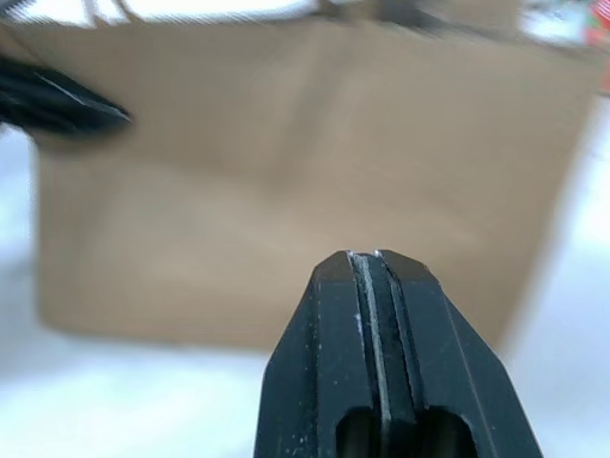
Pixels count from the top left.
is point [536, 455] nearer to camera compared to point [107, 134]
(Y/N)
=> Y
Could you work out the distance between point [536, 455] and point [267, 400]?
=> ~1.3 inches
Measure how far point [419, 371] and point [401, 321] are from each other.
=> ~0.4 inches
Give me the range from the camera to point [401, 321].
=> ~2.7 inches
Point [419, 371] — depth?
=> ~2.4 inches
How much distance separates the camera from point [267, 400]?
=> ~2.4 inches
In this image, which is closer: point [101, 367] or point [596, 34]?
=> point [101, 367]
